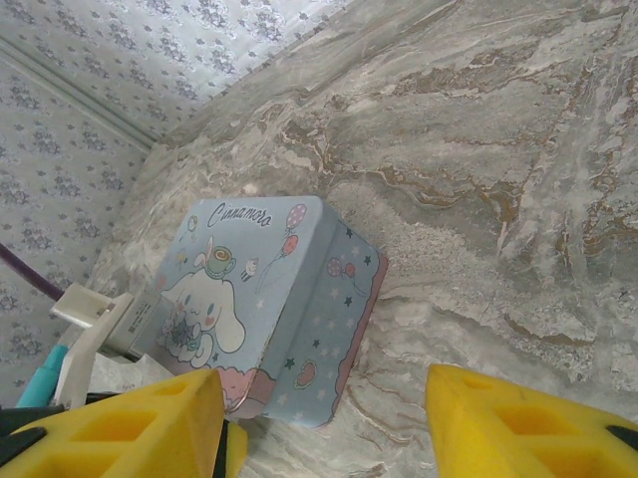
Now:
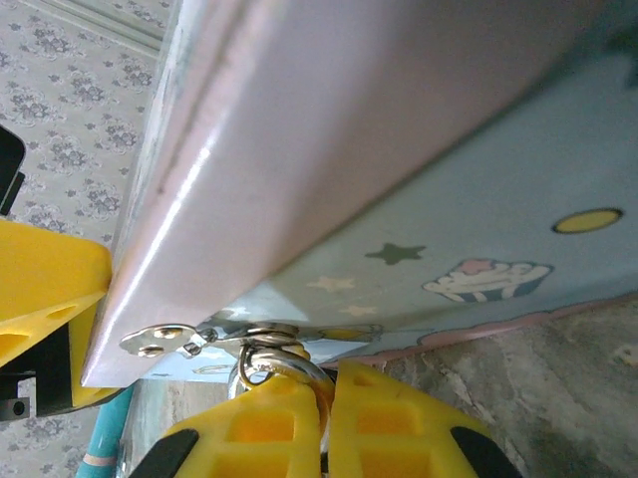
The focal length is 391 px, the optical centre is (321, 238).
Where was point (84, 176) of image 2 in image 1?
[25, 214]
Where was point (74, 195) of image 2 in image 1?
[9, 229]
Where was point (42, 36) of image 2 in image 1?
[17, 93]
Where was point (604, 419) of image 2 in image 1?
[375, 313]
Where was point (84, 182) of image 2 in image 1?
[22, 219]
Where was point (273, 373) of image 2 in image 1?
moved
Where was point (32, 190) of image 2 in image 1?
out of view
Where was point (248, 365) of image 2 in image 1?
moved
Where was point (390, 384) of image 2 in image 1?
on the gripper
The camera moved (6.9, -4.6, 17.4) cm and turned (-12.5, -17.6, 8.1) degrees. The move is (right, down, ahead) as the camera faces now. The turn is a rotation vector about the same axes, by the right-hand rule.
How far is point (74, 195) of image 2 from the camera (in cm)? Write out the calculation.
Match in image 1: (9, 229)
Lens distortion: small
Without the rotation = (9, 229) rotated by (12.5, 17.6, -8.1) degrees = (164, 181)
Disparity in x = 164 - 74 = 90 px
Pixels from centre = 164 - 321 = -157 px
Depth = (focal length · move right - pixels from centre · move ahead) / disparity = (391 · 6.9 - (-157) · 17.4) / 90 = (2697.9 - (-2731.8)) / 90 = 5429.7 / 90 = 60.3 cm
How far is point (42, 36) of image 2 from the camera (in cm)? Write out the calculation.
Match in image 1: (17, 93)
Lens distortion: small
Without the rotation = (17, 93) rotated by (12.5, 17.6, -8.1) degrees = (139, 57)
Disparity in x = 139 - 42 = 97 px
Pixels from centre = 139 - 321 = -182 px
Depth = (focal length · move right - pixels from centre · move ahead) / disparity = (391 · 6.9 - (-182) · 17.4) / 97 = (2697.9 - (-3166.8)) / 97 = 5864.7 / 97 = 60.5 cm
